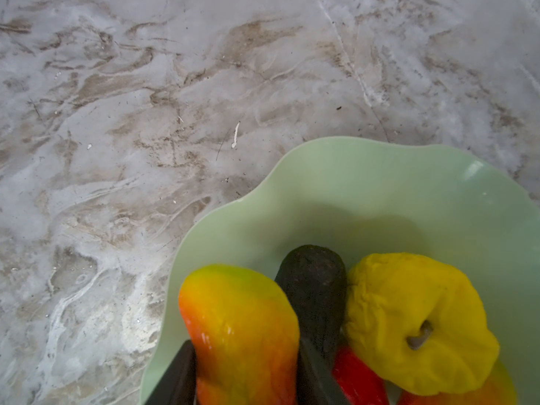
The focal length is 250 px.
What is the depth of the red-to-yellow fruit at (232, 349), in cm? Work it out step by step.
True span ≈ 3.5 cm
Endpoints: (195, 349), (297, 349)
Span in the image = 297 - 195 = 102 px
Depth = focal length · true span / span in the image = 250 · 3.5 / 102 = 8.6 cm
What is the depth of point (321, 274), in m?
0.137
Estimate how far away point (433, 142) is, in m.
0.184
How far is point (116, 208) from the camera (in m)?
0.184
